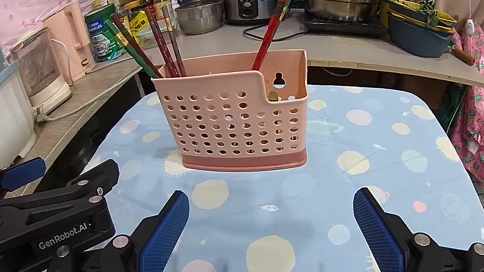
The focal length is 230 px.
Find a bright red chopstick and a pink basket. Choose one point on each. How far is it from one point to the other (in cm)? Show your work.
Bright red chopstick: pixel (274, 21), depth: about 23.8 cm
Pink basket: pixel (224, 122), depth: about 27.4 cm
Difference across the image: about 12.7 cm
Depth difference = 27.4 - 23.8 = 3.6 cm
Straight-line distance = sqrt(difference across the image^2 + depth difference^2) = sqrt(12.7^2 + 3.6^2) = 13.2 cm
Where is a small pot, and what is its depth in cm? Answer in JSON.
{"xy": [201, 15], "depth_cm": 72.2}
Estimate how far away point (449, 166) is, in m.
0.29
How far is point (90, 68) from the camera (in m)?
0.55
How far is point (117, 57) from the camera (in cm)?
68.0
